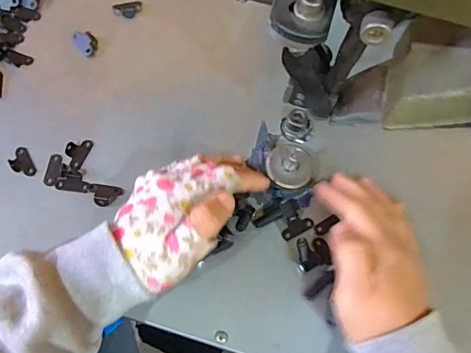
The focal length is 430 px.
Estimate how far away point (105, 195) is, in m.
0.360
